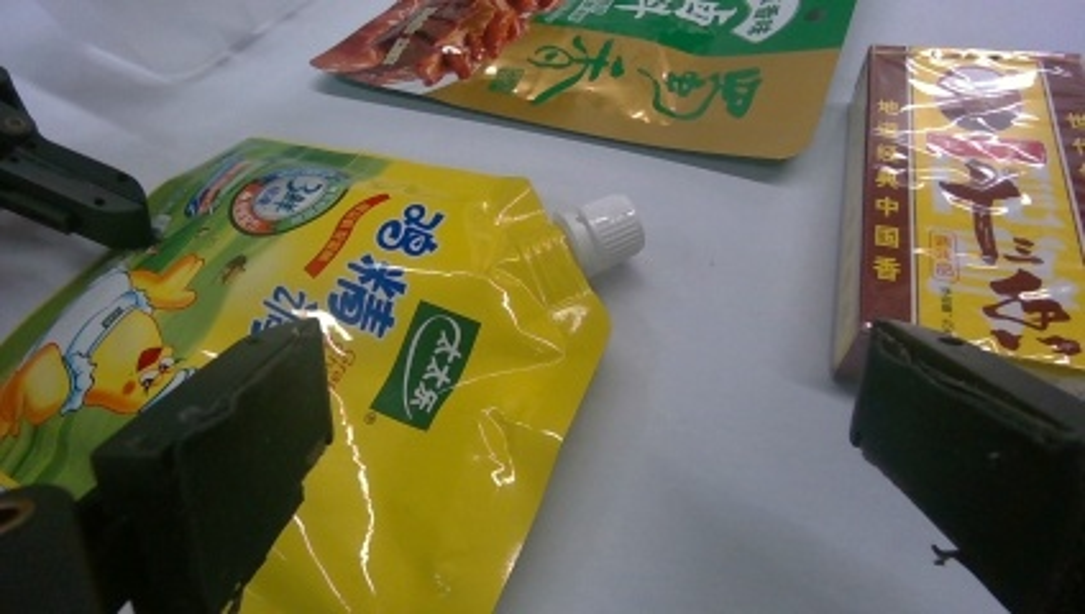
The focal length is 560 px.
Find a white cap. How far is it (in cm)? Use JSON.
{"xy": [602, 234], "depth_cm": 16.2}
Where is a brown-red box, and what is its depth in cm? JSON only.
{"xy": [973, 218], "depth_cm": 14.2}
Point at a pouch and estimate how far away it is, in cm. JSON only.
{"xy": [385, 372], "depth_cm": 15.2}
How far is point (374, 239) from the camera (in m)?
0.170
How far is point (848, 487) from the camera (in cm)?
13.3
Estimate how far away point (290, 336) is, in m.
0.081
